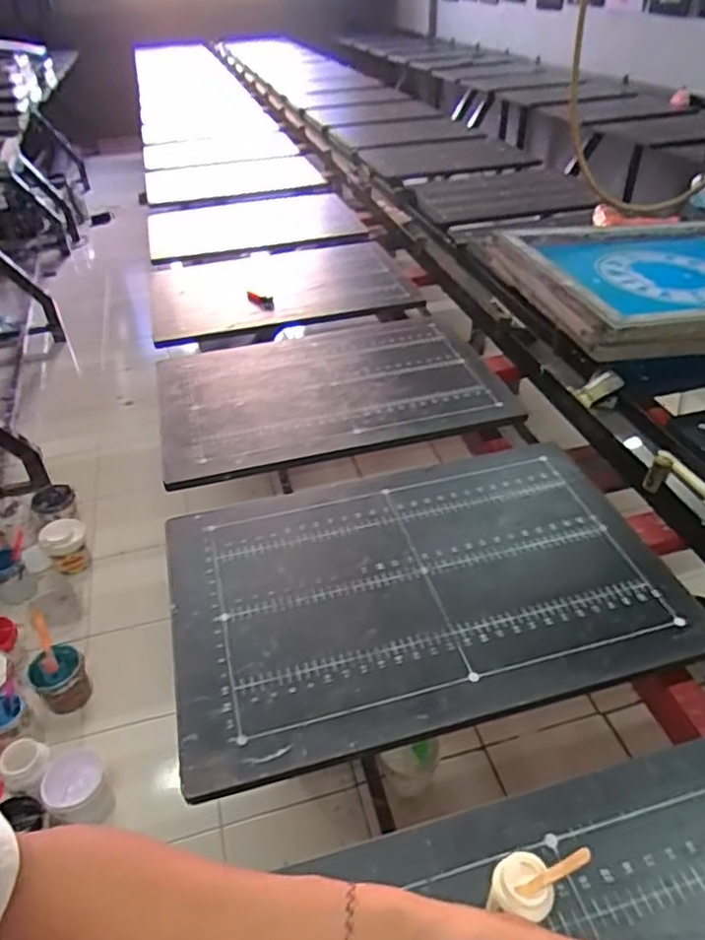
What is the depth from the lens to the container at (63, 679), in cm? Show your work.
Edges: (51, 646), (82, 708)
True size parallel to the image plane ≈ 17.0 cm
Size in pixels = √((82 - 51)² + (708 - 646)²) = 69 px
Focal length ≈ 640 px
Distance from the camera = focal length × true size / size in pixels = 640 × 17.0 / 69 = 157.7 cm
